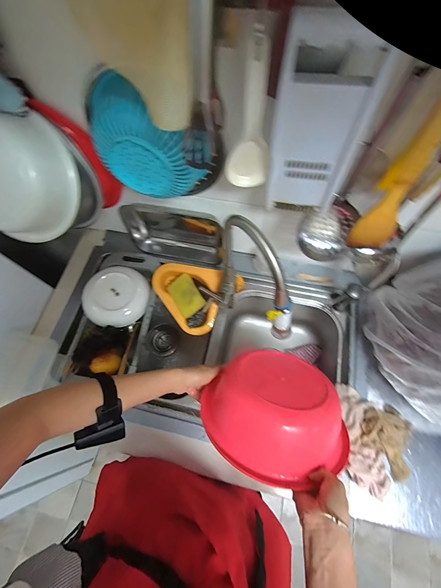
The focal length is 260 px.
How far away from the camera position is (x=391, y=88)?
0.276 meters

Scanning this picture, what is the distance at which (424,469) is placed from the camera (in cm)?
59.8

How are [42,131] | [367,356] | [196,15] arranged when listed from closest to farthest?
[196,15]
[42,131]
[367,356]

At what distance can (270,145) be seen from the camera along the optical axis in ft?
1.186

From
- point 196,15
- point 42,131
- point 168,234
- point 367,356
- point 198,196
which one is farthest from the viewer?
point 168,234

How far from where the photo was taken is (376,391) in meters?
0.686

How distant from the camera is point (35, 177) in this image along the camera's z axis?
0.477 metres

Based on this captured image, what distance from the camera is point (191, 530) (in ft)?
1.229

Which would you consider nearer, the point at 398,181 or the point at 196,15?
the point at 196,15

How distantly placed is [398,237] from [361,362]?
1.142ft

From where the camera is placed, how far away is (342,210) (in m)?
0.489

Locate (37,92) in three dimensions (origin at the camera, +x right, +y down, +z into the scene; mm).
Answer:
(-345, -379, 491)

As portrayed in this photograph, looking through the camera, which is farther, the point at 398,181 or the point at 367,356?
the point at 367,356

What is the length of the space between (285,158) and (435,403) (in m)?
0.564

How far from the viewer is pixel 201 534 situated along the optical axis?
372 millimetres

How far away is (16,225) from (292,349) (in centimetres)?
82.2

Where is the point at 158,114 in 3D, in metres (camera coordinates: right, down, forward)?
(-0.069, -0.199, 0.288)

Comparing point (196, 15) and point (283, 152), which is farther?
point (283, 152)

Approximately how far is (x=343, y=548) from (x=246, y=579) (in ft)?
0.490

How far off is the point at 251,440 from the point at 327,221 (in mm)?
416

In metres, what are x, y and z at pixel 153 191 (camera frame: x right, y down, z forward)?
(-0.128, -0.198, 0.502)

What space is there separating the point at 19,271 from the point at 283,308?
728 mm

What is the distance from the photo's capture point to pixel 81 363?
2.220 feet
